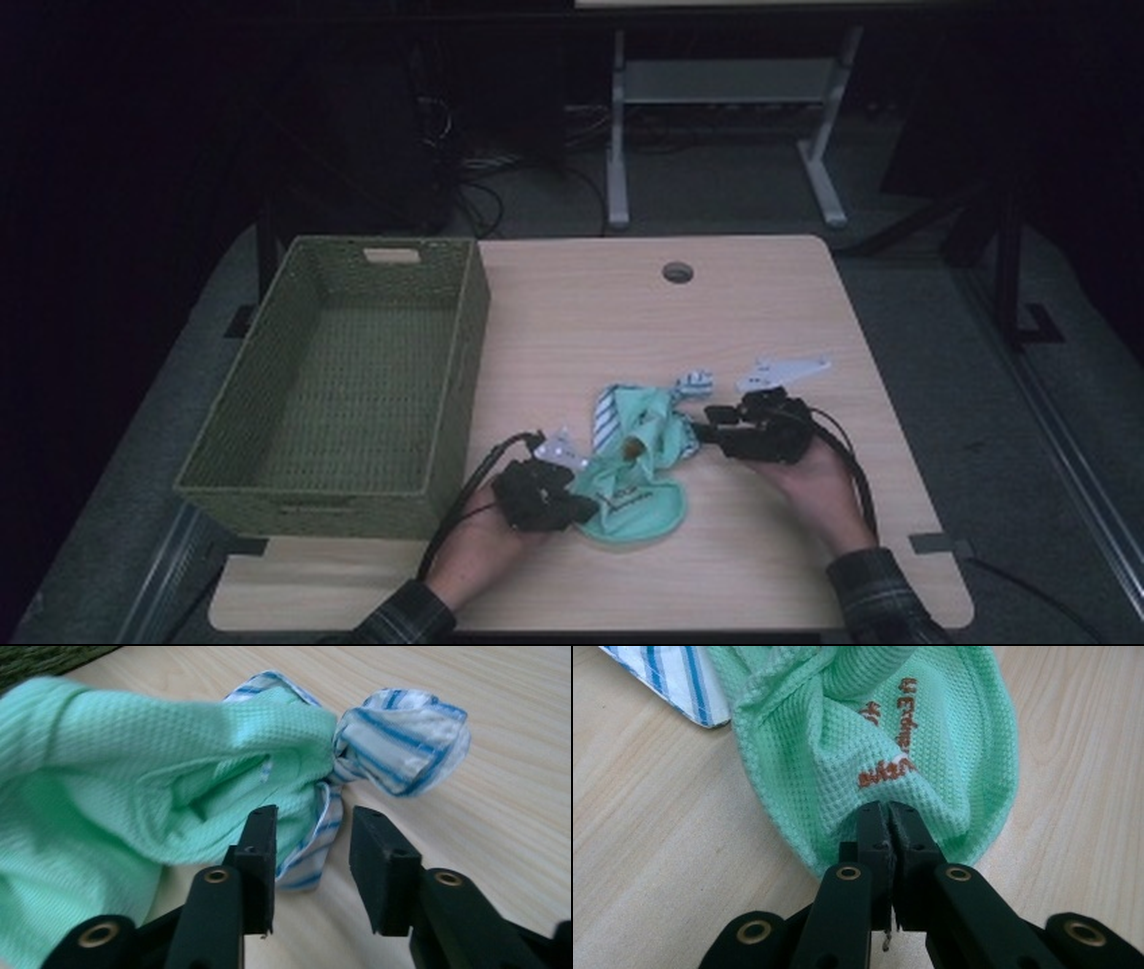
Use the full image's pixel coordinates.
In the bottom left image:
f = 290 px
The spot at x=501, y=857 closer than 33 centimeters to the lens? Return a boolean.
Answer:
true
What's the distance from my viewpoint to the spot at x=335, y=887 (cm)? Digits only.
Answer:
14.0
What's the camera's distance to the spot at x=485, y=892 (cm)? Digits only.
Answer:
13.2
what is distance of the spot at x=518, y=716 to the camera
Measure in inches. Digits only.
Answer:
7.2
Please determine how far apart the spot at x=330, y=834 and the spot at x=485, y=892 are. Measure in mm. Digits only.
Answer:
75
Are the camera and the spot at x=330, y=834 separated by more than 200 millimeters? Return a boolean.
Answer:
false
